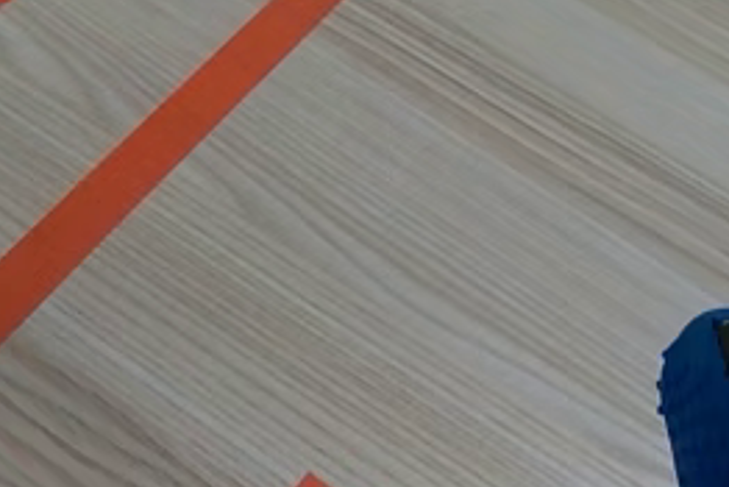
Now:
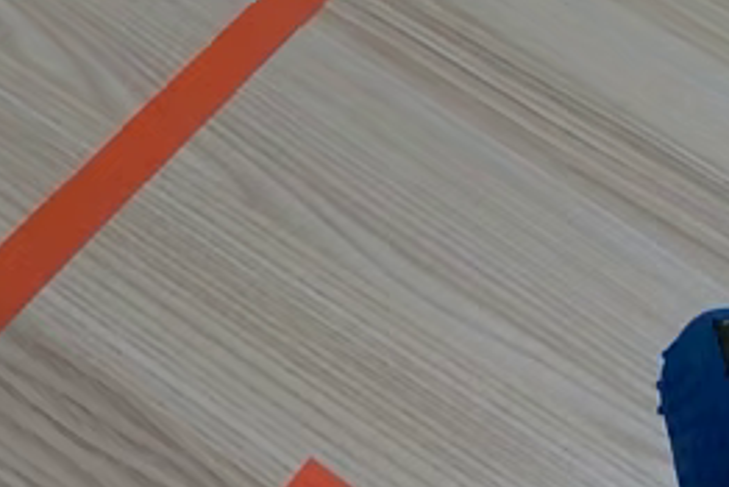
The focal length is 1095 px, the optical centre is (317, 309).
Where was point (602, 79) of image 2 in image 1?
[598, 95]
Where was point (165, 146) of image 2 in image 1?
[163, 161]
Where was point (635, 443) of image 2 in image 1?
[632, 458]
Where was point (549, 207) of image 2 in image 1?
[545, 222]
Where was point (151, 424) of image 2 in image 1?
[149, 438]
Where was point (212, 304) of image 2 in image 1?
[210, 319]
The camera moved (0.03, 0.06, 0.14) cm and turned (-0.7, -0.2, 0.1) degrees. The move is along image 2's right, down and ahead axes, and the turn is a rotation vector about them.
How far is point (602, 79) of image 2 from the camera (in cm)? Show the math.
Same point in image 1: (598, 95)
Lens distortion: small
Without the rotation = (598, 95) rotated by (0.7, 0.2, -0.1) degrees = (602, 80)
Parallax in y = 80 - 79 = 1 px, too small to triangulate
Estimated depth ≈ 40.5 cm
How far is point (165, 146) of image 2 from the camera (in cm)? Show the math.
Same point in image 1: (163, 161)
Lens distortion: small
Without the rotation = (163, 161) rotated by (0.7, 0.2, -0.1) degrees = (166, 148)
Parallax in y = 148 - 146 = 2 px, too small to triangulate
Estimated depth ≈ 36.1 cm
